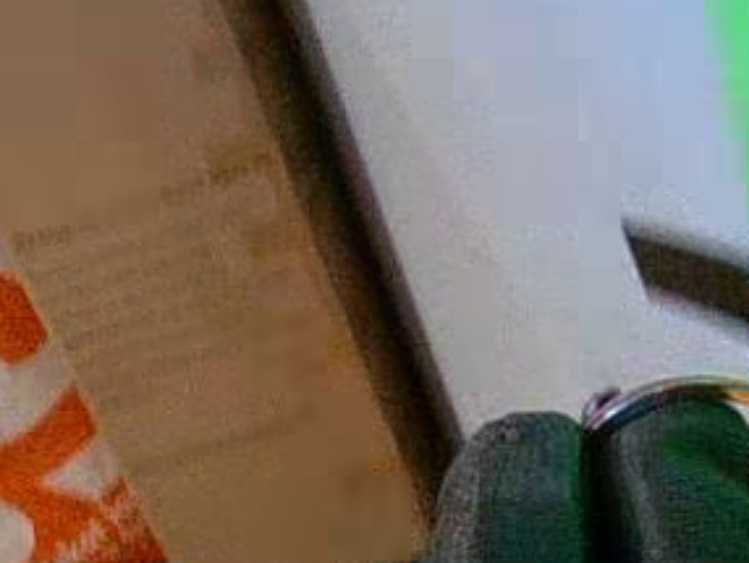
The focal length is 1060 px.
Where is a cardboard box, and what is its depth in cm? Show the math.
Pixel: (113, 82)
Edges: (48, 324), (344, 205)
Size in pixels = sqrt((344 - 48)^2 + (324 - 205)^2) = 319 px
Actual size ≈ 19.0 cm
Distance from the camera = focal length * actual size / size in pixels = 1060 * 19.0 / 319 = 63.1 cm
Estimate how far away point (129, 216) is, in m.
0.603
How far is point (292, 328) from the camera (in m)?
0.617
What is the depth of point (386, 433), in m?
0.636
